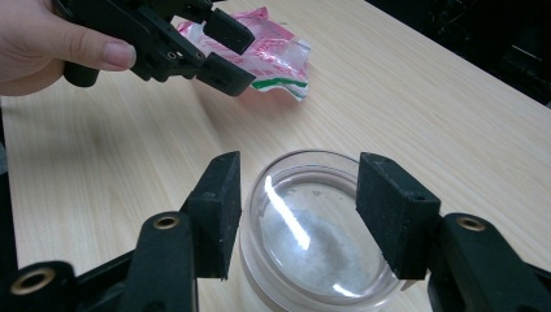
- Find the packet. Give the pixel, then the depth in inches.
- (273, 59), 12in
